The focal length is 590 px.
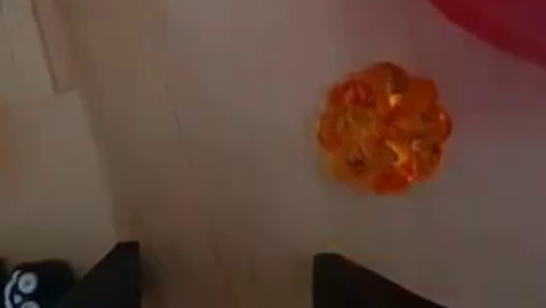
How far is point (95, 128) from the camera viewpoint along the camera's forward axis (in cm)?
10.8

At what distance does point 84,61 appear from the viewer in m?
0.108

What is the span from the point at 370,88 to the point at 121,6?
0.049 meters

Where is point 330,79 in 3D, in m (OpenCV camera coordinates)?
(0.010, -0.014, 0.113)

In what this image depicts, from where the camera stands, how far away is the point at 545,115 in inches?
4.61

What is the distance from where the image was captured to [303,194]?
0.366ft

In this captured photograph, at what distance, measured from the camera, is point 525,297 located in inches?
4.54

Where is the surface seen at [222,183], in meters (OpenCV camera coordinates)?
(-0.010, 0.005, 0.110)

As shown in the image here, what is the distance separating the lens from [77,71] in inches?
4.25

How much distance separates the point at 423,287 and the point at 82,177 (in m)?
0.067

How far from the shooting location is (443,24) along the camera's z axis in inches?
4.56

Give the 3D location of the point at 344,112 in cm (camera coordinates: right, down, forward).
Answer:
(1.3, -0.7, 10.9)

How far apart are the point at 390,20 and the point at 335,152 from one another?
1.07 inches

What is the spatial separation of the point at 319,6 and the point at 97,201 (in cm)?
5.5

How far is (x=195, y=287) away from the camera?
109mm

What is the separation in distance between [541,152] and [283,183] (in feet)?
0.161

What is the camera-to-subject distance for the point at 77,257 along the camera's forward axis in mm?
106

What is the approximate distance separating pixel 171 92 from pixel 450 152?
0.053m
